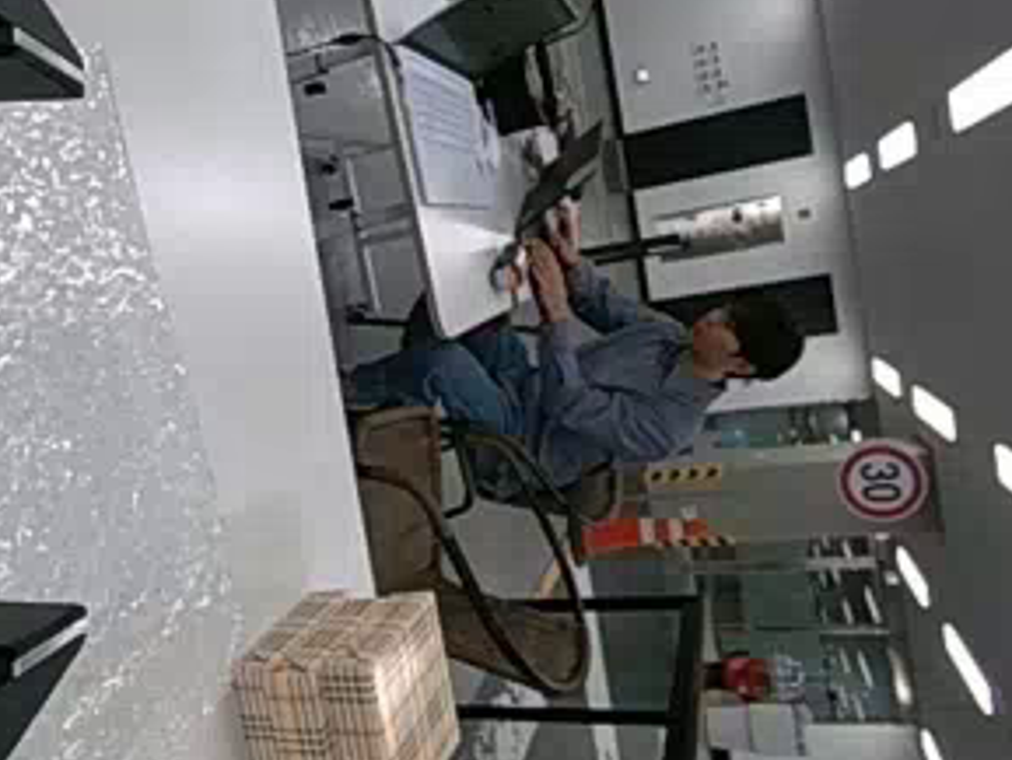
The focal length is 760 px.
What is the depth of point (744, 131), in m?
7.719
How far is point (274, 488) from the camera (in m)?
0.506
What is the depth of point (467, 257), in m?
1.295
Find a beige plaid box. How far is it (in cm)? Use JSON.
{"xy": [341, 674], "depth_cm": 40.8}
